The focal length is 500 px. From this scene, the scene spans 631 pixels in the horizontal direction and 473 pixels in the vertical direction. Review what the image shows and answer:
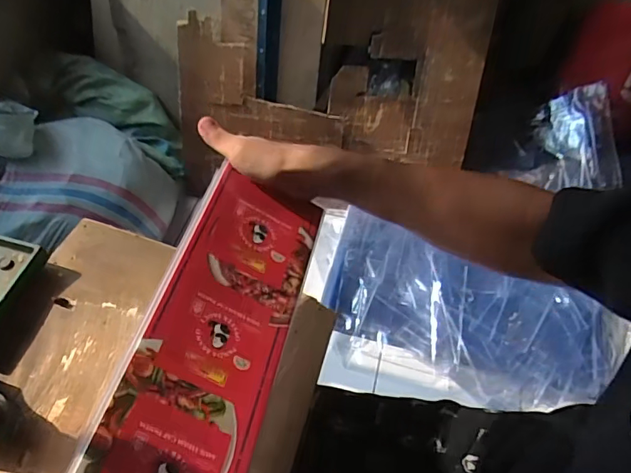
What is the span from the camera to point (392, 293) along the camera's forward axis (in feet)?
4.432

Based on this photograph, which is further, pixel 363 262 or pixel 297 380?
pixel 363 262

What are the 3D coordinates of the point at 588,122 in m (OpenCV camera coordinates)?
(0.778, -0.328, 1.583)

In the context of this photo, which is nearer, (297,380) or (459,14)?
(297,380)

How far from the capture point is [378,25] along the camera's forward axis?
1.359 metres

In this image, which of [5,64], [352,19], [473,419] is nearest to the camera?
[473,419]

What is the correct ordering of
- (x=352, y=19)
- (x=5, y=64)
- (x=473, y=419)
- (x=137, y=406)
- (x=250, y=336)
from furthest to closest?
(x=5, y=64) > (x=352, y=19) > (x=473, y=419) > (x=250, y=336) > (x=137, y=406)

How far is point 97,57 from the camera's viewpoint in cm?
168.3

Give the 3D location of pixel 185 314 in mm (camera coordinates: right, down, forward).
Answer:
(-101, 61, 374)

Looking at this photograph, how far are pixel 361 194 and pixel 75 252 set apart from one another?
0.334m

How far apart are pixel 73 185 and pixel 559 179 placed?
139.5 centimetres

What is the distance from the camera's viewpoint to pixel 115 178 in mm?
1311

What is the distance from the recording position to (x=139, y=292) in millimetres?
523

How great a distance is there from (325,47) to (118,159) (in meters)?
0.643

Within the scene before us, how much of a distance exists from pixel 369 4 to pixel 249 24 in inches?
12.49

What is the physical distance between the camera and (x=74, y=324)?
48.4 centimetres

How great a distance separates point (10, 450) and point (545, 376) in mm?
1164

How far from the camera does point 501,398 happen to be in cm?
121.6

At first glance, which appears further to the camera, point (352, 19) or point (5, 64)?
point (5, 64)

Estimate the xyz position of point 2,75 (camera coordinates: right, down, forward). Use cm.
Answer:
(-104.6, -53.9, 155.7)

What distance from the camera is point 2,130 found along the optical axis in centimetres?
110.2

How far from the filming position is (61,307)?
495 mm

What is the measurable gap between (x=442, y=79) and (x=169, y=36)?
32.04 inches
